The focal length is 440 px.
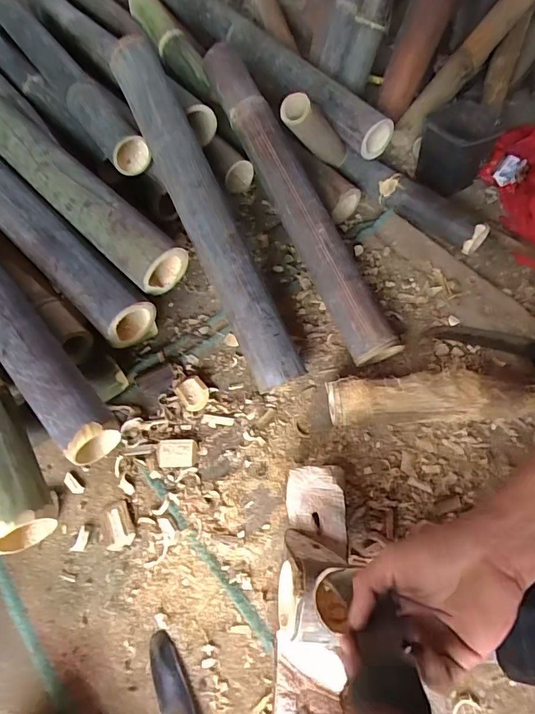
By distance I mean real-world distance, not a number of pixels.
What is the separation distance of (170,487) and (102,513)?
0.289 ft

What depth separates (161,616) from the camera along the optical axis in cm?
49.2

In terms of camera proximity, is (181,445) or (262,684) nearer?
(262,684)

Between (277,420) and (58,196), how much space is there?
0.447 meters

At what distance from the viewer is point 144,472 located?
57.4 cm

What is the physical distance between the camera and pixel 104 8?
1.067 m

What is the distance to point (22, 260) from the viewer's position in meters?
0.619

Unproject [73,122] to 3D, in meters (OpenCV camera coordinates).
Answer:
(-0.331, -0.400, 0.750)

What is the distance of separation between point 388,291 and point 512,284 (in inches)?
8.59

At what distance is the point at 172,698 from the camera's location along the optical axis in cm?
45.2

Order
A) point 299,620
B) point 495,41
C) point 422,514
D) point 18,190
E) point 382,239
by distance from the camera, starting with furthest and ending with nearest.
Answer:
point 495,41 > point 382,239 > point 18,190 > point 422,514 > point 299,620

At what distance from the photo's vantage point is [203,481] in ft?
1.869

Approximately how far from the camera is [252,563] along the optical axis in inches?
20.43

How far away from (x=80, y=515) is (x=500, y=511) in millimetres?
470

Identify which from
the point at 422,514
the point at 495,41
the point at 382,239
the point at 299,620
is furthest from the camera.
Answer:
the point at 495,41

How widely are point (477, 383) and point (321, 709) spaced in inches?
15.99

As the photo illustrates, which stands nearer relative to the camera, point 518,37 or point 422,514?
point 422,514

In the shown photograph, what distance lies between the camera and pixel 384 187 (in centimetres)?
80.0

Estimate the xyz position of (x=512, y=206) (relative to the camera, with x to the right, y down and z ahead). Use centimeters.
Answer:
(46.6, -28.7, 83.5)

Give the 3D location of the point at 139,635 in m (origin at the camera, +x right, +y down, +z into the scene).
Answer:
(-0.140, 0.305, 0.482)

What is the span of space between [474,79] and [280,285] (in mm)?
652

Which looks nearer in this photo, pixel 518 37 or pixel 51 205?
pixel 51 205

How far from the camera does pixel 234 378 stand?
2.157ft
